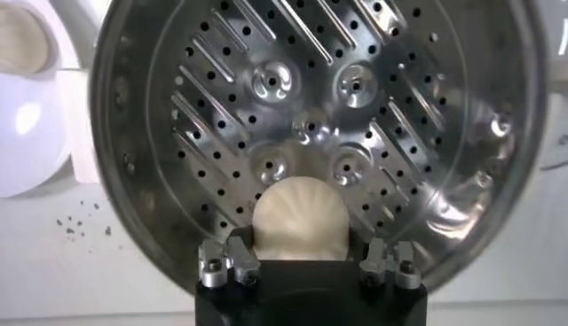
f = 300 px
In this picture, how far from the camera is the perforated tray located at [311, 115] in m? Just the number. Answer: 0.257
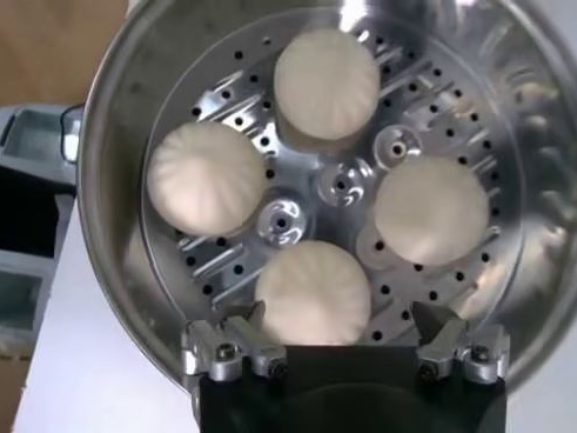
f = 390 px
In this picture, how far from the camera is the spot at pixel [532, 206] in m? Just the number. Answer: 0.251
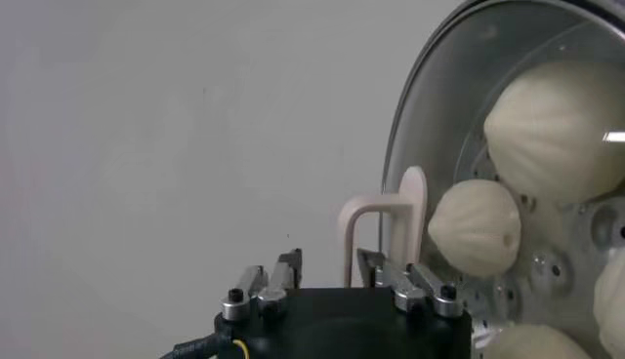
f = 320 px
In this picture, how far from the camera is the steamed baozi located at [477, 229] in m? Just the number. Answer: 0.231
